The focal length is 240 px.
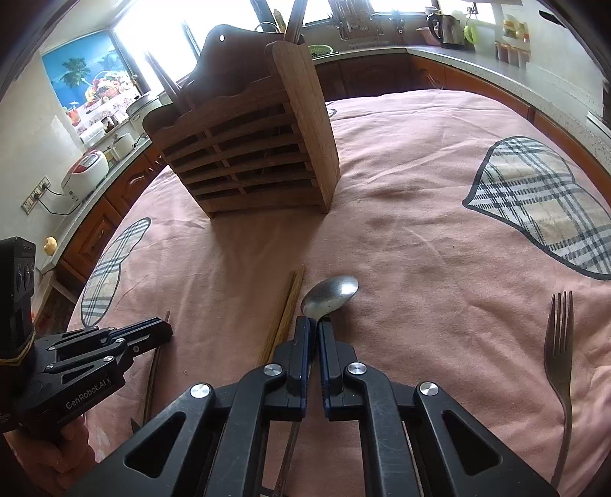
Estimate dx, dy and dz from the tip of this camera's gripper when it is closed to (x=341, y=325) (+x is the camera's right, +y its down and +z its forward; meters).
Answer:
(0.016, -0.003, -0.008)

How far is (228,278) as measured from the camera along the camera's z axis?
0.17m

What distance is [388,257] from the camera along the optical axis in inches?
5.38

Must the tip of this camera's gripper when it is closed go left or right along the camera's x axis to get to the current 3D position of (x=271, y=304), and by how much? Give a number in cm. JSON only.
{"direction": "left", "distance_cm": 2.5}

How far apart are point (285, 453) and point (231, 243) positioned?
6.28 inches

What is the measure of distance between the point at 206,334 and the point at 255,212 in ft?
0.37

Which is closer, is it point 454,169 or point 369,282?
point 369,282

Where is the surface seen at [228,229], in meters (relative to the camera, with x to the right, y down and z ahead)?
(-0.073, -0.029, 0.203)

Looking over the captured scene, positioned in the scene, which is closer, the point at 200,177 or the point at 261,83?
the point at 261,83

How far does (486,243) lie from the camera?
0.12m

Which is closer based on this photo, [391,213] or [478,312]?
[478,312]

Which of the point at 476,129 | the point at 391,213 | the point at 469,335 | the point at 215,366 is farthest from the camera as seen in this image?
the point at 476,129

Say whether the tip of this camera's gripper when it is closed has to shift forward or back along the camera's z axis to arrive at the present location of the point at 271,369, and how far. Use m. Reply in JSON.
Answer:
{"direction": "back", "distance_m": 0.050}

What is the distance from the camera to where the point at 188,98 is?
0.12 metres

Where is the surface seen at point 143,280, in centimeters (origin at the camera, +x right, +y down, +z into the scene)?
(-17.6, 2.0, 20.2)

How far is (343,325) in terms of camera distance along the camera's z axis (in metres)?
0.12

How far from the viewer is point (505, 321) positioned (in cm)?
8.9

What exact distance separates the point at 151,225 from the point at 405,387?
34.7 centimetres

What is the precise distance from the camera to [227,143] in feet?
0.48

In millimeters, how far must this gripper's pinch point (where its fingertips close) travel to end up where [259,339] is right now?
31

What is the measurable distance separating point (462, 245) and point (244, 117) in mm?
160

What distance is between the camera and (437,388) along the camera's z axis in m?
0.06

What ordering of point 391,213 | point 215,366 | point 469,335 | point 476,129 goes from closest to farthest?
point 469,335, point 215,366, point 391,213, point 476,129

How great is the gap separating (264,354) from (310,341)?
0.111 ft

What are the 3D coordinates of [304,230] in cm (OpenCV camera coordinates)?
(-0.4, -2.3, 17.2)

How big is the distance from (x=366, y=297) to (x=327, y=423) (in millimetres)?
70

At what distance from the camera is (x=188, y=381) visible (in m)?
0.12
